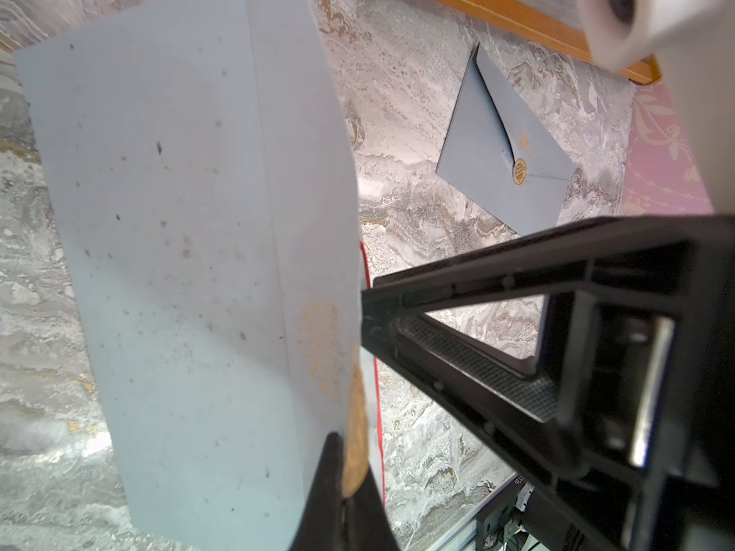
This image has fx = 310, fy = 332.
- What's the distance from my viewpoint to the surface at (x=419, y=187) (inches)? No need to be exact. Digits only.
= 10
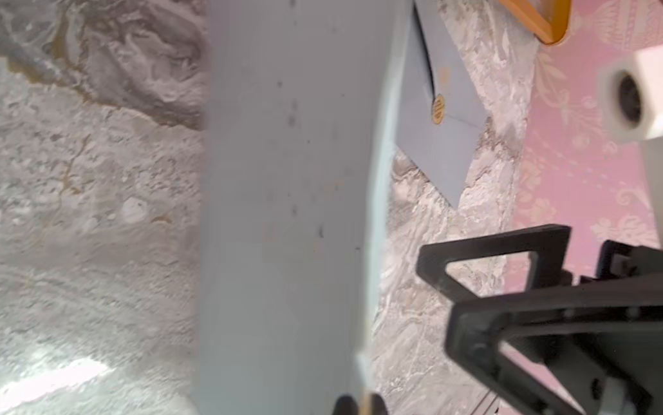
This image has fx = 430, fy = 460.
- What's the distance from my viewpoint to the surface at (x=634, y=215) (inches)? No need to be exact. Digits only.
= 23
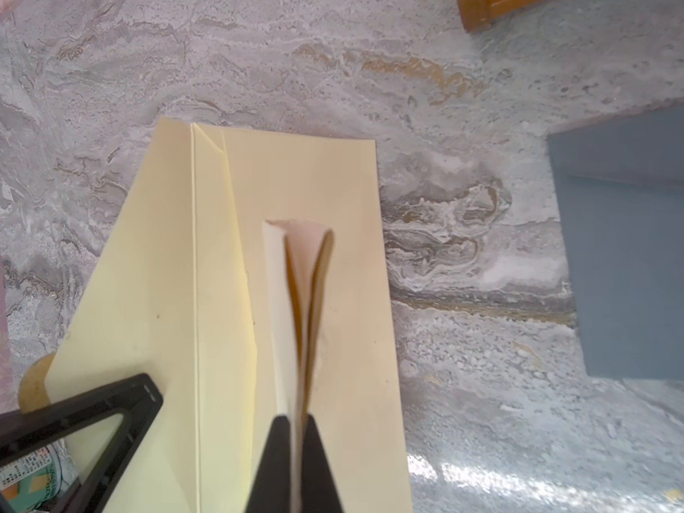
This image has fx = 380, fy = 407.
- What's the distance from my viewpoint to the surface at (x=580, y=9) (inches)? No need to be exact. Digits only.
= 7
